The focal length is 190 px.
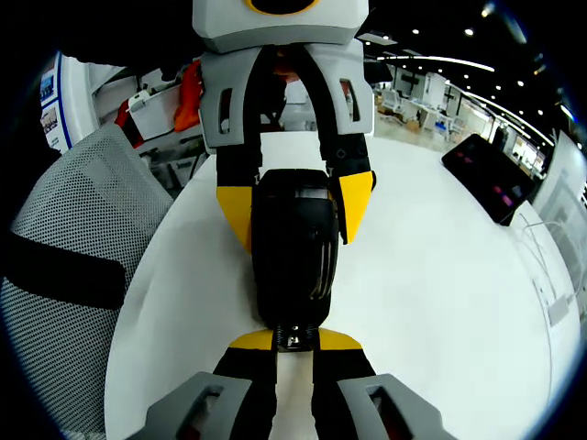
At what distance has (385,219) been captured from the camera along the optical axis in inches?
7.96

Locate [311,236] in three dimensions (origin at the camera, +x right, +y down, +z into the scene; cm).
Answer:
(0.7, 0.2, 8.9)

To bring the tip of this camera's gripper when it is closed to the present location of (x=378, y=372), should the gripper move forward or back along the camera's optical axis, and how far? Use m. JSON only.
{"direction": "back", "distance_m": 0.025}

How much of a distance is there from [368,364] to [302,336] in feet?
0.175

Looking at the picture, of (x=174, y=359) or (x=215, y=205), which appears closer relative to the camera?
(x=174, y=359)

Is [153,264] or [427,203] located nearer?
[153,264]

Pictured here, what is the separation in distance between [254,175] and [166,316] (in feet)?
0.443

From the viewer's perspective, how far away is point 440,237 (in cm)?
18.0

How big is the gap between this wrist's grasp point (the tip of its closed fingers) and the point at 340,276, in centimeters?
5.3

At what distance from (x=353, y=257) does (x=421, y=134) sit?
3.787m

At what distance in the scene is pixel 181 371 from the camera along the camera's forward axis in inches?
3.81

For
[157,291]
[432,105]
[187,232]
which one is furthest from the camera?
[432,105]

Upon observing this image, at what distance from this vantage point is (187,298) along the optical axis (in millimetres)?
139

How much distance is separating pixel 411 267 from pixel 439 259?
0.042 m

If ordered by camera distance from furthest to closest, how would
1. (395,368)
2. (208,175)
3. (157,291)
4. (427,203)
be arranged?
(208,175), (427,203), (157,291), (395,368)

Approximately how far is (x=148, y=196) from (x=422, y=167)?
18.82 inches

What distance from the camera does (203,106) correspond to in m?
0.083

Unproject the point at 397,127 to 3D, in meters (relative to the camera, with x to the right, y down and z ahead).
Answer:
(1.782, -1.840, 2.687)

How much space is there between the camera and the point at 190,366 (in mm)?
101

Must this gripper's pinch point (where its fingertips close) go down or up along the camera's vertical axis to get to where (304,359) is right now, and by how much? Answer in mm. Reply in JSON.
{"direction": "down", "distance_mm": 26}

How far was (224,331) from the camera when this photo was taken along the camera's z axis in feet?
0.404

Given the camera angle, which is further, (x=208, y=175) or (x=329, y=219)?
(x=208, y=175)

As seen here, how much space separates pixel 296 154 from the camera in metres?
0.347

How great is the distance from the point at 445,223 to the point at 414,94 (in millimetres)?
5812

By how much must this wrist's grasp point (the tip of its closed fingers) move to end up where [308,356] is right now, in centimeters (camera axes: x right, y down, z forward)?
(0.5, 2.4, -0.9)

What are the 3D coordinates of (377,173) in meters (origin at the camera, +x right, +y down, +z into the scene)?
(0.131, -0.095, 0.281)

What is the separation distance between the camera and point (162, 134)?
0.852 m
